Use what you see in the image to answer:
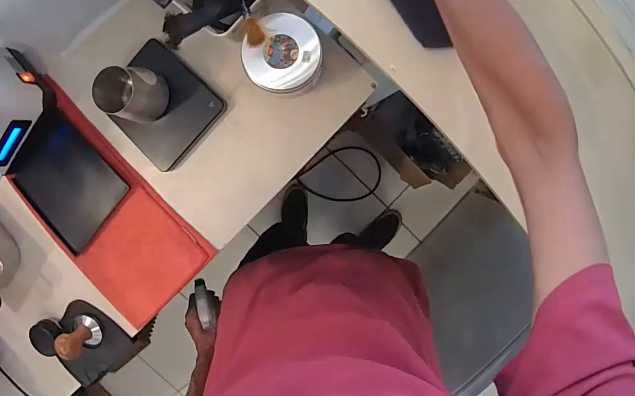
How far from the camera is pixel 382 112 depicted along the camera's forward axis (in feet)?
3.813

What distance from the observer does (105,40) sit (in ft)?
1.588

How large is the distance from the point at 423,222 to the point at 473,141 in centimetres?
109.5

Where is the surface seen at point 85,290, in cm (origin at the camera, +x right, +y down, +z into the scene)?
(-36.8, 15.9, 56.2)

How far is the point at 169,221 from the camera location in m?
0.537

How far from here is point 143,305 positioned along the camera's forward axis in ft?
1.853

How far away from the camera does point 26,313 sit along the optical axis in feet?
1.897

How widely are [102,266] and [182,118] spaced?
26.6cm

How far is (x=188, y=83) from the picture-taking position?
19.88 inches

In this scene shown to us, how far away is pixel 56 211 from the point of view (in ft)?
1.731

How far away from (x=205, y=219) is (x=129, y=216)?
11.5 cm

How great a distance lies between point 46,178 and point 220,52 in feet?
1.101

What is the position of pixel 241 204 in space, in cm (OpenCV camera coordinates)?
(-10.3, 0.9, 54.1)

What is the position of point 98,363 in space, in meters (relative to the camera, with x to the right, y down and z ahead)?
(-0.370, 0.306, 0.592)

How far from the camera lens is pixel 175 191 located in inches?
21.01

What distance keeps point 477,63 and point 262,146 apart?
12.30 inches

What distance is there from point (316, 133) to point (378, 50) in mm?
162

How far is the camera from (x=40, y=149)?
0.510 meters
